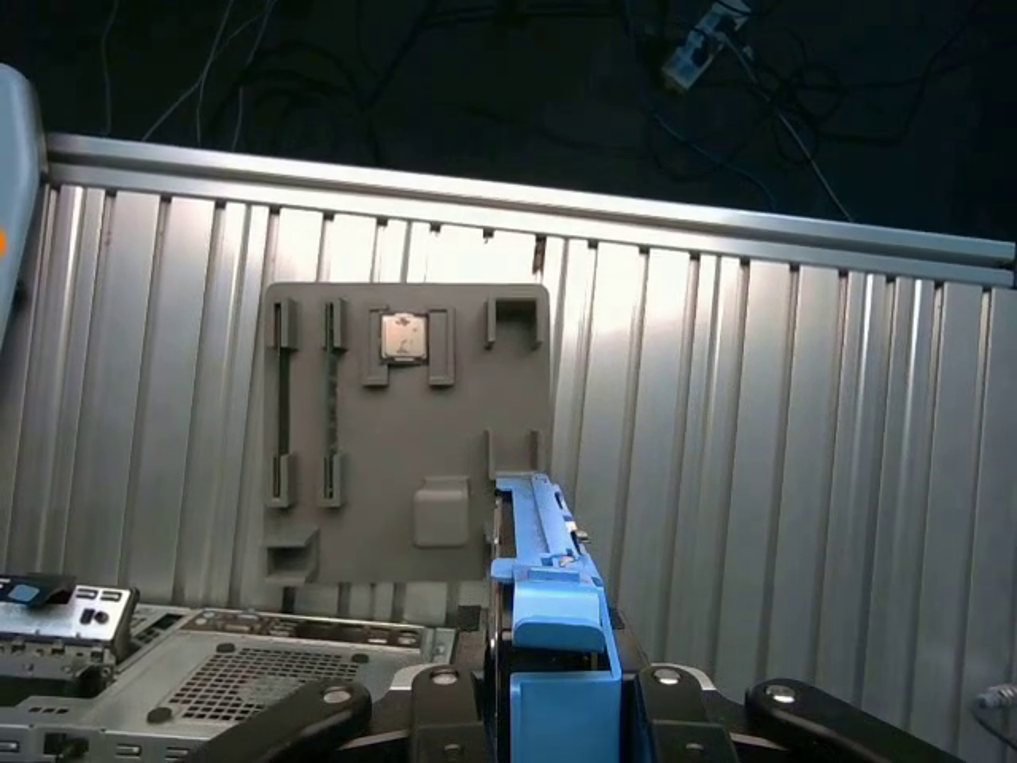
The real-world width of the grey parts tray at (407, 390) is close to 20.3cm.
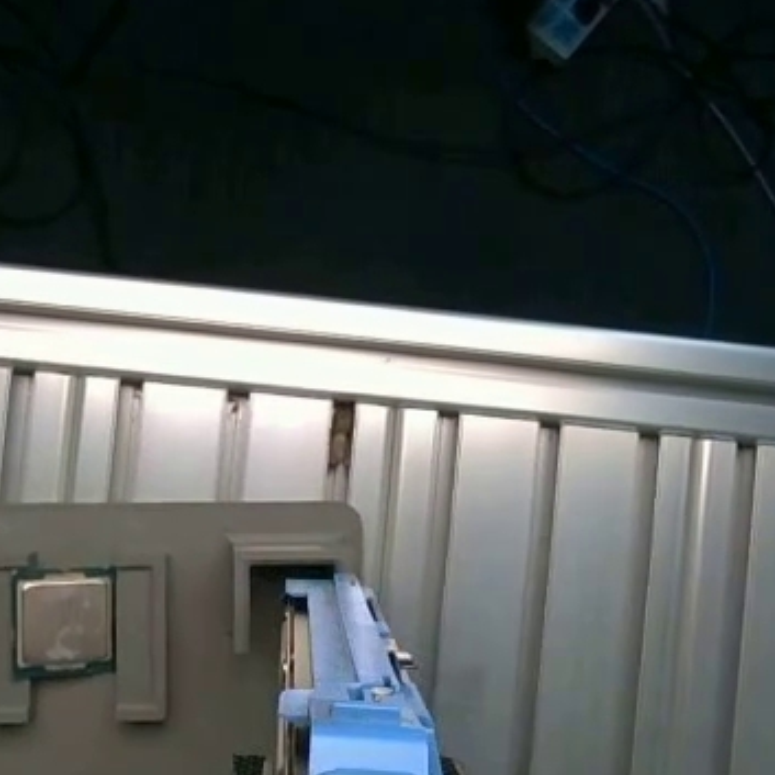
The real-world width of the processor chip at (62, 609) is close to 3.3cm.
